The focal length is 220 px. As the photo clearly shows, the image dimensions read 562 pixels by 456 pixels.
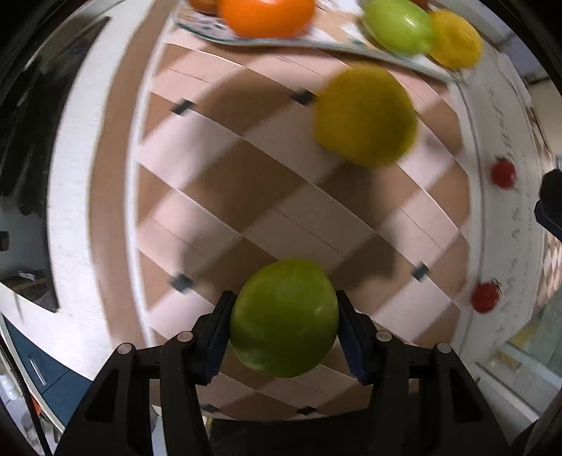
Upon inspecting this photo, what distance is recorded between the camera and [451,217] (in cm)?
12.7

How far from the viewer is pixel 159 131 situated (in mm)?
113

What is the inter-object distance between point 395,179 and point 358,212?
0.120 ft

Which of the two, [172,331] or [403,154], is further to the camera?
[172,331]

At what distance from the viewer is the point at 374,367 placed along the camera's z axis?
0.061 m

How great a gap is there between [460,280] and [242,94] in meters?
0.217

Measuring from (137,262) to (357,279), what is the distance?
14.5cm

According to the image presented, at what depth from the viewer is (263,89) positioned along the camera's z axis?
4.48 inches

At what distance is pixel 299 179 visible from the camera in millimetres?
120

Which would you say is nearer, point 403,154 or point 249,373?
point 403,154

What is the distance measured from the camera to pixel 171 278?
12.2 cm

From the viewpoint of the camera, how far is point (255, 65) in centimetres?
11.1

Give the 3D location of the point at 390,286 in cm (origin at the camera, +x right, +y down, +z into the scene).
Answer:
(7.2, 3.2, 12.9)

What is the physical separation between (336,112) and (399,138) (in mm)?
30

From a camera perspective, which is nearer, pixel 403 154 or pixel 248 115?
pixel 403 154

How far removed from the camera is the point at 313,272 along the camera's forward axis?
98mm

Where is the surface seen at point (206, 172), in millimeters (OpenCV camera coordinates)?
(-45, -39, 117)

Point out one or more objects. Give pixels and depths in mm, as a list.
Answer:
- yellow-green citrus (365,115): 72 mm
- checkered tablecloth (246,196): 120 mm
- green apple (285,317): 85 mm
